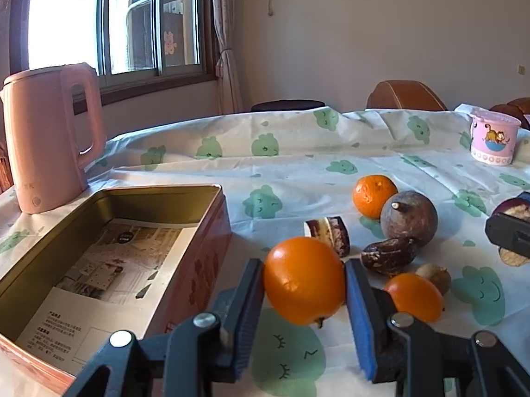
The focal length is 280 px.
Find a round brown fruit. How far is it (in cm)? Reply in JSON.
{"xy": [408, 215], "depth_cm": 20.8}
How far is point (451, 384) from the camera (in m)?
0.113
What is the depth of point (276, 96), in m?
2.573
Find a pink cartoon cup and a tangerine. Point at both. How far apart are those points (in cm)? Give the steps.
Pink cartoon cup: at (492, 130), depth ≈ 39.9 cm
Tangerine: at (302, 274), depth ≈ 10.6 cm
Gap in the image plane ≈ 35.6 cm
Depth gap = 39.9 − 10.6 = 29.3 cm
Straight-line distance = √(gap in the image plane² + depth gap²) = √(35.6² + 29.3²) = 46.1 cm
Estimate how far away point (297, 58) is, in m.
2.391
